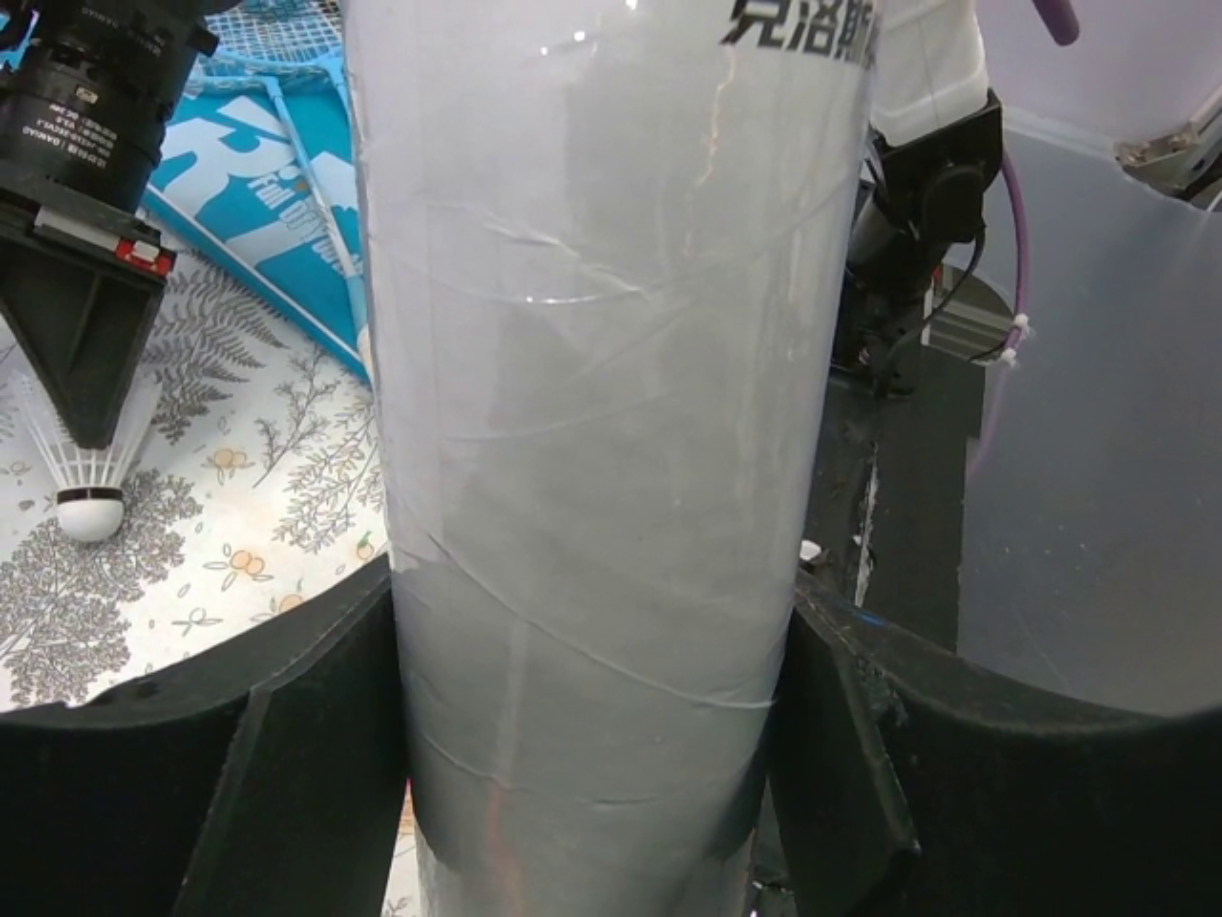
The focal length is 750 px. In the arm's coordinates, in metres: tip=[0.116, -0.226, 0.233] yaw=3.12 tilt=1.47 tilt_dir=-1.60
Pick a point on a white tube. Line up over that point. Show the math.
White tube: pixel (608, 182)
Spot straight below the gripper: (589, 556)
Offset right in the picture ≈ -0.010 m, ignoring height (the point only appears right of the landing spot because of the viewpoint)
Offset up in the picture ≈ -0.007 m, ignoring height (the point only appears above the landing spot because of the viewpoint)
Picture right, in the arm's axes = (cos(yaw), sin(yaw)) = (cos(3.12), sin(3.12)) = (-1.000, 0.022)
Picture up, in the arm's axes = (-sin(yaw), cos(yaw)) = (-0.022, -1.000)
Move = offset right · picture right + offset up · picture up = -0.010 · (-1.000, 0.022) + (-0.007) · (-0.022, -1.000) = (0.010, 0.007) m
Target = tip + move = (0.116, -0.226) + (0.010, 0.007) = (0.126, -0.219) m
Length of the move = √(0.010² + 0.007²) = 0.012 m
Lined up before moving (within 0.02 m)? 0.012 < 0.02, so yes
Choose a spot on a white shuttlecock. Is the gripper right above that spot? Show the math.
White shuttlecock: pixel (86, 476)
Spot straight below the gripper: (589, 556)
Offset right in the picture ≈ -0.214 m
Offset up in the picture ≈ 0.117 m
Picture right, in the arm's axes = (cos(yaw), sin(yaw)) = (cos(3.12), sin(3.12)) = (-1.000, 0.022)
Picture up, in the arm's axes = (-sin(yaw), cos(yaw)) = (-0.022, -1.000)
Move = offset right · picture right + offset up · picture up = -0.214 · (-1.000, 0.022) + 0.117 · (-0.022, -1.000) = (0.211, -0.122) m
Target = tip + move = (0.116, -0.226) + (0.211, -0.122) = (0.327, -0.348) m
Length of the move = √(0.211² + (-0.122)²) = 0.244 m
Lined up (within 0.02 m)? 0.244 ≥ 0.02, so no
